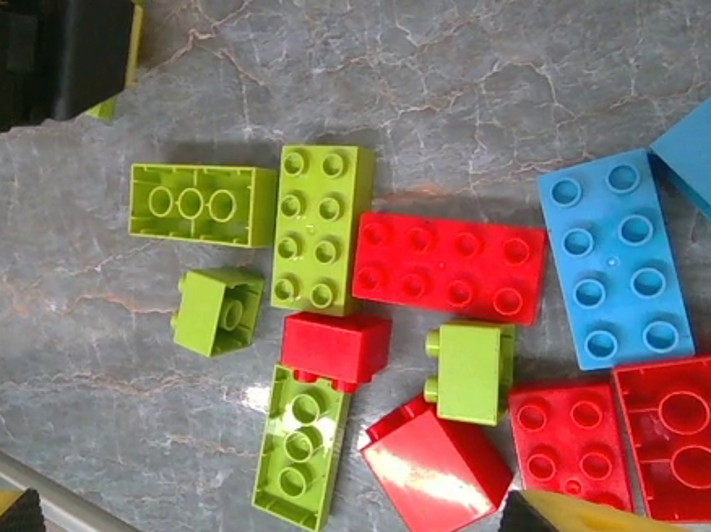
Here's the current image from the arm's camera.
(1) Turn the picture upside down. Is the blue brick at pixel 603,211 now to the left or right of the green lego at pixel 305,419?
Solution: Left
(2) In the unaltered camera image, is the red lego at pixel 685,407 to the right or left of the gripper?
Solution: Right
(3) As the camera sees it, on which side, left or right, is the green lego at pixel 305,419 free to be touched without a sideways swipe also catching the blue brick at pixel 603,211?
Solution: Left
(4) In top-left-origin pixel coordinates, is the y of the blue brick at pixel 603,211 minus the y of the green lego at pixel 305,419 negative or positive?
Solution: Negative
